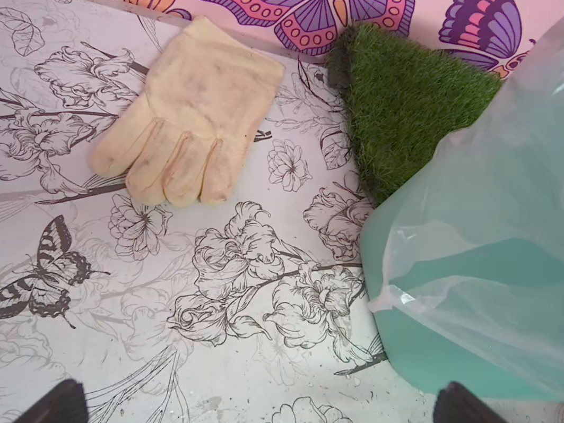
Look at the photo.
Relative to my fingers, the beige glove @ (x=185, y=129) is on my left.
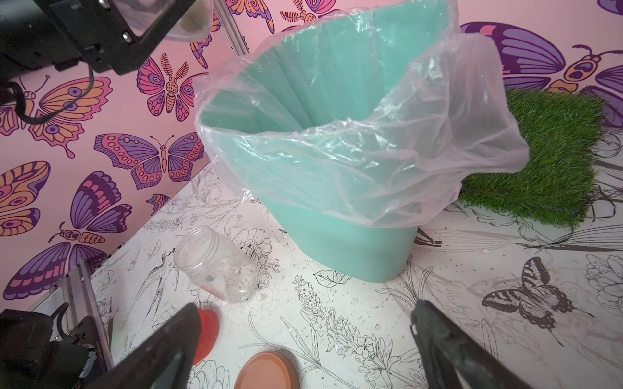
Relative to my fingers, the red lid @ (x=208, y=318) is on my left.
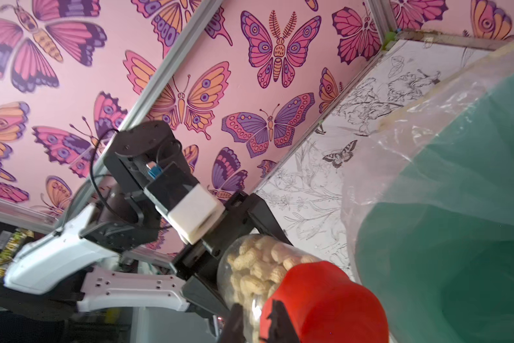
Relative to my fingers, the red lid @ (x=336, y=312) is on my right.
